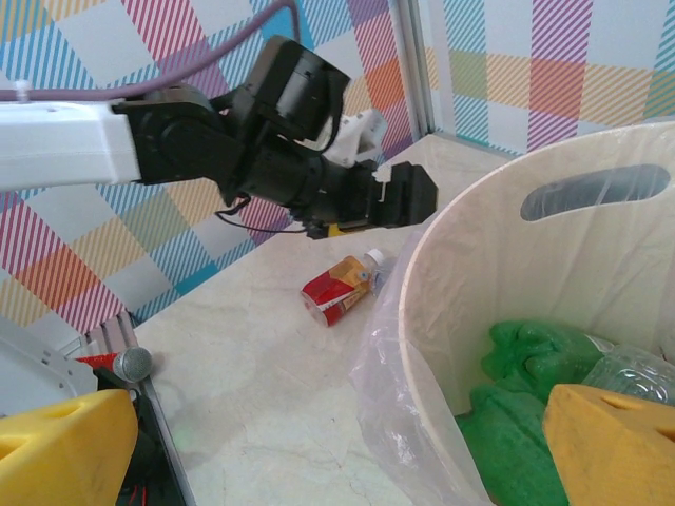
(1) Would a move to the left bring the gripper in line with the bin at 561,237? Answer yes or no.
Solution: No
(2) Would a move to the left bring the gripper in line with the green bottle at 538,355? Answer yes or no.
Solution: No
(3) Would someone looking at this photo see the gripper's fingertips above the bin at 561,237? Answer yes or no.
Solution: No
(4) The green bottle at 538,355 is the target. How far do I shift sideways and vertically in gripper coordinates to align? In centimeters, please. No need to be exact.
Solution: right: 14, then down: 12
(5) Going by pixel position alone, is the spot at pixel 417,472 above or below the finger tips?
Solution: Below
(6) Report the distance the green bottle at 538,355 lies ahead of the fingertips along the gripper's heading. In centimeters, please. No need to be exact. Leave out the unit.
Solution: 16
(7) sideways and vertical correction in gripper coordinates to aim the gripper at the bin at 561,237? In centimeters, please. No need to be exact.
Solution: right: 16, then down: 5
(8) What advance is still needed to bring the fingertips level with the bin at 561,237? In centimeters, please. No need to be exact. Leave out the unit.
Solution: 20
